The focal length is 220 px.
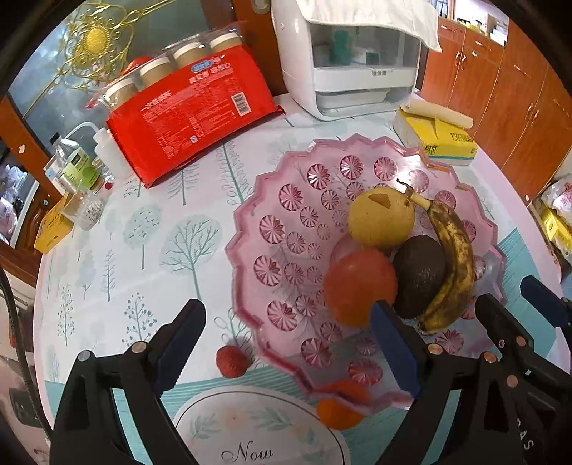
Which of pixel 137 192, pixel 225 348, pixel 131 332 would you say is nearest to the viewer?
pixel 225 348

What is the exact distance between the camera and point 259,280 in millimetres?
183

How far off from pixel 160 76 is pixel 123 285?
33.4cm

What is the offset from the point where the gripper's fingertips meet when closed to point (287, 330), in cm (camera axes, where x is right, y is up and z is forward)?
(0.2, -3.4, 3.4)

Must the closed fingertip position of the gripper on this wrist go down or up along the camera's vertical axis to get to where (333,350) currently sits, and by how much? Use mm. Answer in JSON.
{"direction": "down", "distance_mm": 54}

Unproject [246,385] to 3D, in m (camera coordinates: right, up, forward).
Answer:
(-0.039, -0.145, 0.188)

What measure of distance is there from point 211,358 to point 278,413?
0.091m

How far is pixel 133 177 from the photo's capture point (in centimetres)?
37.3

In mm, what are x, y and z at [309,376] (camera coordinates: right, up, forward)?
(17, -92, 131)

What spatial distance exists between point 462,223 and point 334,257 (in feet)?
0.488

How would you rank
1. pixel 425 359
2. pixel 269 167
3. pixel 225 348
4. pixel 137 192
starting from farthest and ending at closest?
1. pixel 137 192
2. pixel 269 167
3. pixel 225 348
4. pixel 425 359

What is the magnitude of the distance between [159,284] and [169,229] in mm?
83

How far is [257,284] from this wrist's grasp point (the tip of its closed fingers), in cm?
5.3

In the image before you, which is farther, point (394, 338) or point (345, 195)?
point (345, 195)

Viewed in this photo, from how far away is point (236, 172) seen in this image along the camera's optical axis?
1.060 feet

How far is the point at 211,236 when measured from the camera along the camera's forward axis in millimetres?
274

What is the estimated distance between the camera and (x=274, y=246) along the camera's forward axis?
0.211m

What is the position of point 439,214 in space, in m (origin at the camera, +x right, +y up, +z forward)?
(0.156, 0.028, 0.180)

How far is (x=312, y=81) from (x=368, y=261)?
0.290 m

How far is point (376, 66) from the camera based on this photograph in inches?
9.95

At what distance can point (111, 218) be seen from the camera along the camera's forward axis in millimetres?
327

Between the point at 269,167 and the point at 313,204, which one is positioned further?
the point at 269,167

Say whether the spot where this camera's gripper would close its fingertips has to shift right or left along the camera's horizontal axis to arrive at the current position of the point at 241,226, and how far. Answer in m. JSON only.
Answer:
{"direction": "left", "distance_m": 0.038}

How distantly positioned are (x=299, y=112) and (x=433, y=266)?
37.4 centimetres

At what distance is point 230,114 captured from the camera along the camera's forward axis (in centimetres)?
32.2

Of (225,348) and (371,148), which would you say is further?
(371,148)

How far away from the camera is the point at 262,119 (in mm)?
388
